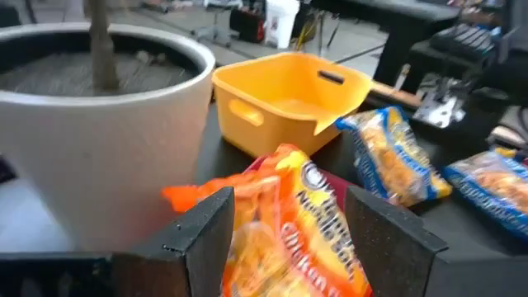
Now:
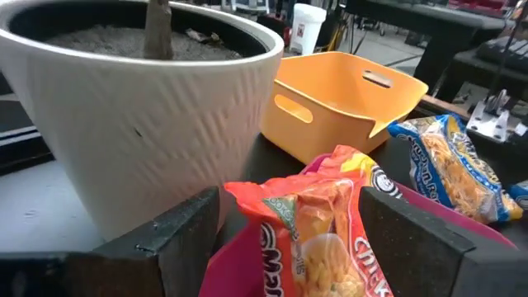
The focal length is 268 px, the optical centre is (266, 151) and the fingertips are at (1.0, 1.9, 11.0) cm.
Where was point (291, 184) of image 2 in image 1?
[228, 183]
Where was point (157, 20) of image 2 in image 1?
[101, 54]
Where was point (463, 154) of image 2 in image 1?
[399, 143]
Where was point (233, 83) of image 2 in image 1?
[165, 111]
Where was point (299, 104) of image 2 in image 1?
[252, 108]
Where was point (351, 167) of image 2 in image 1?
[284, 165]
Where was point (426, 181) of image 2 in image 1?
[366, 169]
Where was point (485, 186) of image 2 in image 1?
[415, 170]
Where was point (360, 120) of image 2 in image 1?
[303, 121]
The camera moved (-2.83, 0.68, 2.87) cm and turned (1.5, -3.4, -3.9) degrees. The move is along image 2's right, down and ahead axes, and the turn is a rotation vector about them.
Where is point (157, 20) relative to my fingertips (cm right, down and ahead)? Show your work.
Match in image 1: (101, 54)
Lens distortion: small
With the camera's turn undone = (101, 54) rotated by (-1.5, 3.4, 3.9) degrees = (130, 55)
Shift in y = 55 - 20 = 35 px
Pixels from centre = 55 - 151 = -96 px
Depth = (focal length × move down - pixels from centre × move ahead) / shift = (268 × 0.68 - (-96) × 2.87) / 35 = (182.24 - (-275.52)) / 35 = 457.76 / 35 = 13.1 cm
Right of the camera = (x - centre x) × depth / focal length = (157 - 266) × 13.1 / 268 = -5.3 cm
Down from the camera = (y - centre y) × depth / focal length = (20 - 151) × 13.1 / 268 = -6.4 cm
From the fingertips = (right, down, depth) - fingertips = (-5.3, -6.4, 13.1) - (1.0, 1.9, 11.0) = (-6.3, -8.3, 2.1) cm
Would closing now pinch that exact spot? no
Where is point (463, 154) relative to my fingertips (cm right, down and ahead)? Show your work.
Match in image 1: (399, 143)
Lens distortion: small
With the camera's turn undone = (399, 143) rotated by (-1.5, 3.4, 3.9) degrees = (419, 160)
Shift in x = 419 - 463 = -44 px
Pixels from centre = 419 - 266 = 153 px
Depth = (focal length × move right - pixels from centre × move ahead) / shift = (268 × (-2.83) - 153 × 2.87) / (-44) = (-758.44 - 439.11) / (-44) = -1197.55 / (-44) = 27.2 cm
Right of the camera ≈ 20.2 cm
Down from the camera ≈ 0.4 cm
From the fingertips = (right, down, depth) - fingertips = (20.2, 0.4, 27.2) - (1.0, 1.9, 11.0) = (19.2, -1.5, 16.2) cm
Would closing now pinch that exact spot? no
